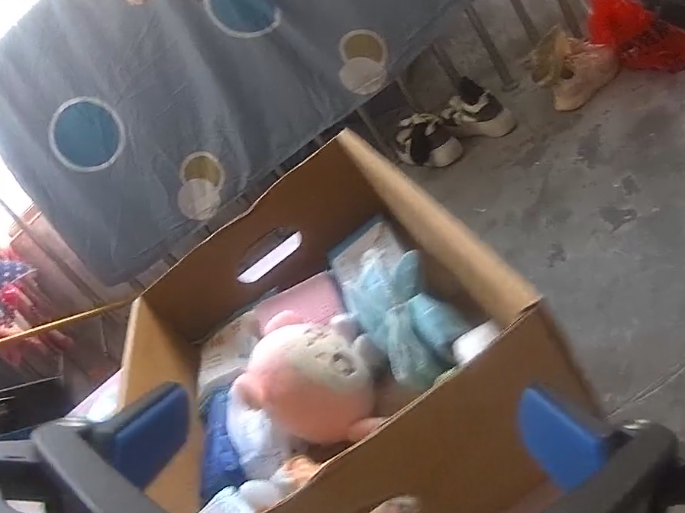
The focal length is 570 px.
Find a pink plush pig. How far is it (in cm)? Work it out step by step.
Position in the image: (305, 375)
Opposite edges: (254, 347), (372, 412)
Span in pixels = sqrt((372 - 254)^2 + (412 - 347)^2) = 135 px
Real span: about 10.7 cm
Depth = focal length * real span / span in pixels = 570 * 10.7 / 135 = 45.2 cm
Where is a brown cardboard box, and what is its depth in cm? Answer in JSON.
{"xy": [453, 450], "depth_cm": 30.5}
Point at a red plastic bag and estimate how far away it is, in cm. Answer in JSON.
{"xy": [644, 40], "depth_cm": 131.7}
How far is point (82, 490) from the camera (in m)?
0.066
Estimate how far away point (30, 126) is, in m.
1.455
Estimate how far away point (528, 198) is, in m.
1.307
